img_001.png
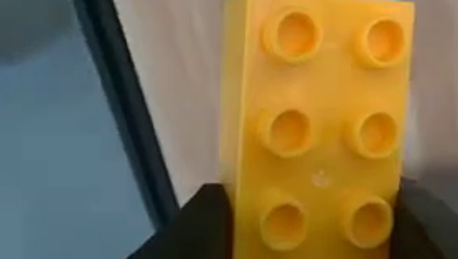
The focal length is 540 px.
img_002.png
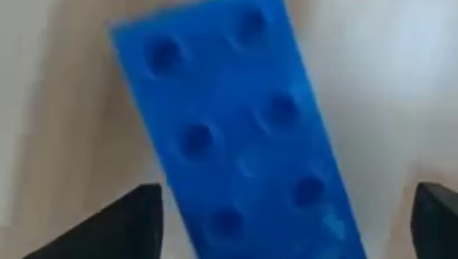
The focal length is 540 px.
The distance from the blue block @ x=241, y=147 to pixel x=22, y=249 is 0.06 m.
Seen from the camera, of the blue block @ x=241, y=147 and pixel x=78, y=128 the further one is pixel x=78, y=128.
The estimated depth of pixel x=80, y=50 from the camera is 0.12 m.
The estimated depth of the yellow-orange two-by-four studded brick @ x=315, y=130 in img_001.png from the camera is 0.09 m.
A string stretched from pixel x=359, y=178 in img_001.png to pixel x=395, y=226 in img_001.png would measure 0.01 m.
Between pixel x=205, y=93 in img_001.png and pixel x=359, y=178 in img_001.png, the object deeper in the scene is pixel x=205, y=93 in img_001.png.
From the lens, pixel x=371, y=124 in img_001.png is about 0.09 m away.
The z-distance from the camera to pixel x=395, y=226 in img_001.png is 0.09 m.
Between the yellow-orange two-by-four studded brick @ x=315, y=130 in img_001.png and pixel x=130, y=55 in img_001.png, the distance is 0.22 m.
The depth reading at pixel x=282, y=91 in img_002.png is 0.10 m.
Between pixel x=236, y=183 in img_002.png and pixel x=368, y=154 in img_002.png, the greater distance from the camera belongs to pixel x=368, y=154 in img_002.png.
